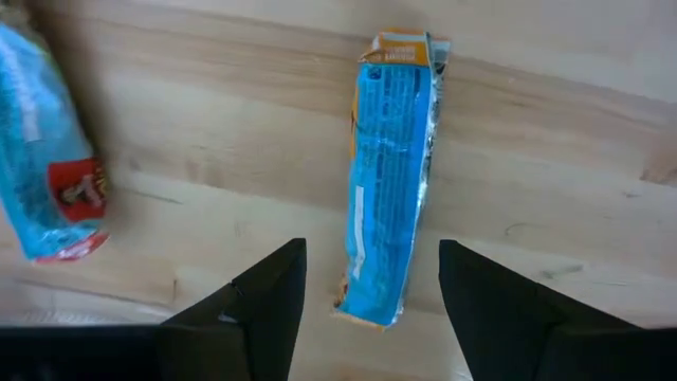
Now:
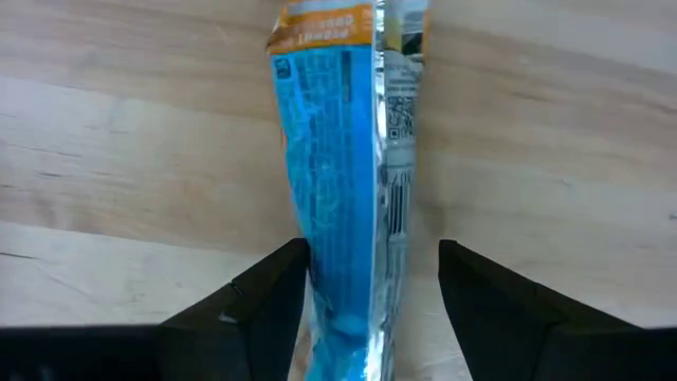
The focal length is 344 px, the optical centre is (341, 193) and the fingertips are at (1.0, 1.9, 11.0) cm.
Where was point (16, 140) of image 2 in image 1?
[182, 123]
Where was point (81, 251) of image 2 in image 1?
[211, 200]
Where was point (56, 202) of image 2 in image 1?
[200, 166]
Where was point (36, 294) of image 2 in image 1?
[177, 228]
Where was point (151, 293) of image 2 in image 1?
[249, 232]
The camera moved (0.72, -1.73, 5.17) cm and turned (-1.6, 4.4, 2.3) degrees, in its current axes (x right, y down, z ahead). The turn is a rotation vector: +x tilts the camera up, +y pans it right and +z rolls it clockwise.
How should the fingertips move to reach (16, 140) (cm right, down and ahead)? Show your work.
Same point in image 1: (182, 123)
Lens distortion: small
Without the rotation = (182, 123) rotated by (1.6, -4.4, -2.3) degrees = (145, 117)
Parallax in x = 145 − 16 = 129 px
Pixels from centre = 145 − 341 = -196 px
Depth = (focal length × move right − pixels from centre × move ahead) / parallax = (344 × 0.72 − (-196) × 5.17) / 129 = (247.68 − (-1013.32)) / 129 = 1261 / 129 = 9.8 cm
Right of the camera ≈ -9.4 cm
Down from the camera ≈ -1.5 cm
Offset = (right, down, depth) − fingertips = (-9.4, -1.5, 9.8) − (1.0, 1.9, 11.0) = (-10.4, -3.4, -1.2) cm
Would the fingertips close on that exact spot? no
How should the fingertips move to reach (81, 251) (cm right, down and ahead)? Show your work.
Same point in image 1: (211, 200)
Lens distortion: small
Without the rotation = (211, 200) rotated by (1.6, -4.4, -2.3) degrees = (180, 196)
Parallax in x = 180 − 81 = 99 px
Pixels from centre = 180 − 341 = -161 px
Depth = (focal length × move right − pixels from centre × move ahead) / parallax = (344 × 0.72 − (-161) × 5.17) / 99 = (247.68 − (-832.37)) / 99 = 1080.05 / 99 = 10.9 cm
Right of the camera = (x − centre x) × depth / focal length = (81 − 341) × 10.9 / 344 = -8.2 cm
Down from the camera = (y − centre y) × depth / focal length = (251 − 193) × 10.9 / 344 = 1.8 cm
Offset = (right, down, depth) − fingertips = (-8.2, 1.8, 10.9) − (1.0, 1.9, 11.0) = (-9.2, -0.1, -0.1) cm
Would the fingertips close on that exact spot? no
